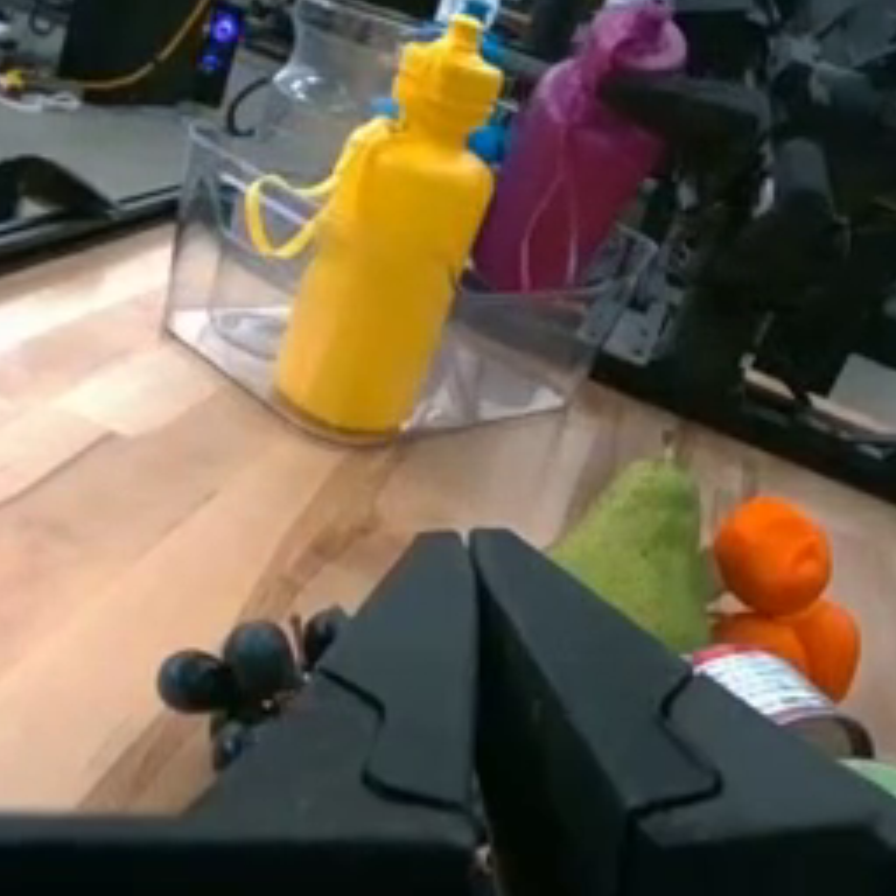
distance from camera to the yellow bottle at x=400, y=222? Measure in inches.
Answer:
roughly 19.4 inches
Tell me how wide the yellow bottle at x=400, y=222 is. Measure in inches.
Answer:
roughly 2.6 inches
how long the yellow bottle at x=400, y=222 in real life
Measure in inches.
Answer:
roughly 7.6 inches
